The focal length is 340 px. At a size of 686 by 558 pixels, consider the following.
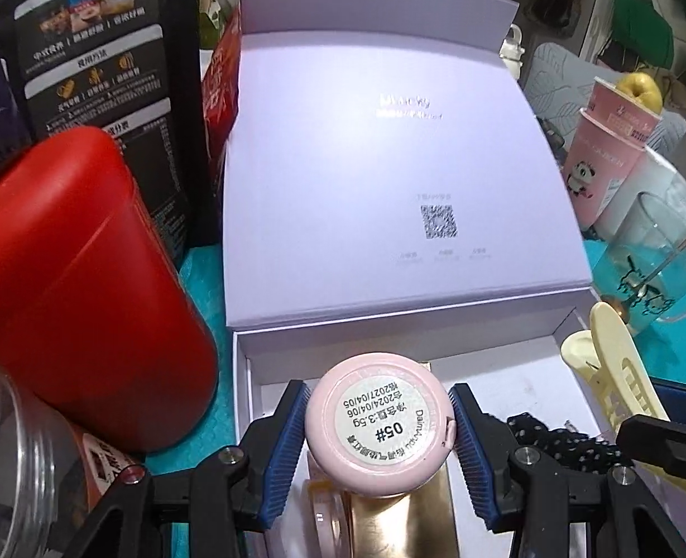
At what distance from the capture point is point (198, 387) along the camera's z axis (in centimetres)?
16.4

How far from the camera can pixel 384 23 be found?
0.22 metres

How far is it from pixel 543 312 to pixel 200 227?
25.2cm

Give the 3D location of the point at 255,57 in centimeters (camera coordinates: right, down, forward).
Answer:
(-6.4, -15.4, 19.7)

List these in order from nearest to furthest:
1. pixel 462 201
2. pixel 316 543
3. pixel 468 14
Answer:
pixel 316 543, pixel 462 201, pixel 468 14

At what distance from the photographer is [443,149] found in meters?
0.19

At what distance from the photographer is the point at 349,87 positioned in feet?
0.65

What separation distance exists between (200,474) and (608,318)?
0.14 metres

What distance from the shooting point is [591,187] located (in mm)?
291

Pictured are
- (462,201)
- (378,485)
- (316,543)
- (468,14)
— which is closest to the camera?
(378,485)

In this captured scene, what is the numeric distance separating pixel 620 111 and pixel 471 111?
0.18m

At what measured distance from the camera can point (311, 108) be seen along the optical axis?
0.616 feet

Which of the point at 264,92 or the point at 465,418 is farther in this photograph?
the point at 264,92

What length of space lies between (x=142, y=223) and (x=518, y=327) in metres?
0.21

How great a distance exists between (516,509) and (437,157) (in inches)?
7.17

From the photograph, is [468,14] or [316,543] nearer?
[316,543]

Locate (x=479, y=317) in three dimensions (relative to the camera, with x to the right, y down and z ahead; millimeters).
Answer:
(76, 21, 179)

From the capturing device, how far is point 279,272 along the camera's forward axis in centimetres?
15.9

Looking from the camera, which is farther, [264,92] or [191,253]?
[191,253]

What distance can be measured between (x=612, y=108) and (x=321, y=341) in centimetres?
34.1

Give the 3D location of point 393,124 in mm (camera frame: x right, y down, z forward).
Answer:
(29, -94, 192)

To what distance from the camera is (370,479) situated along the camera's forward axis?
86 mm

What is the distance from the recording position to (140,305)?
0.388 ft
